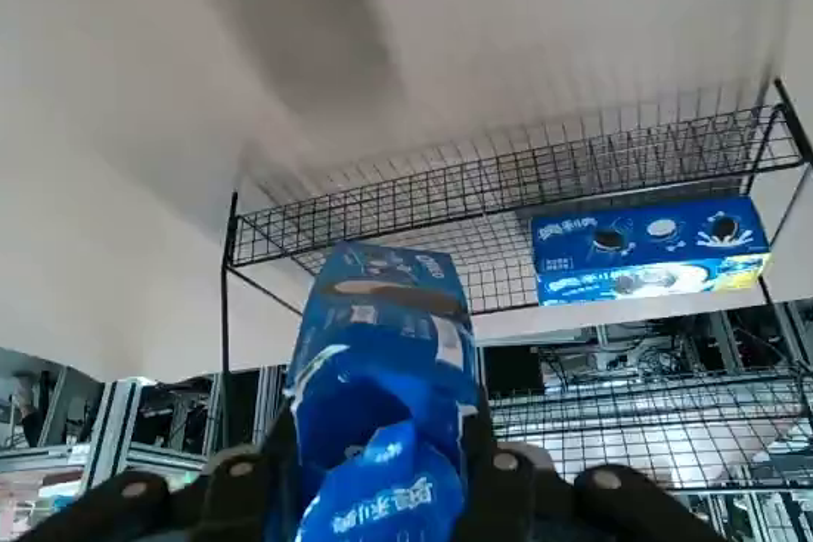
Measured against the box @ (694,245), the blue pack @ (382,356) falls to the left in the image.
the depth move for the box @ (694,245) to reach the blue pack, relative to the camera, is closer
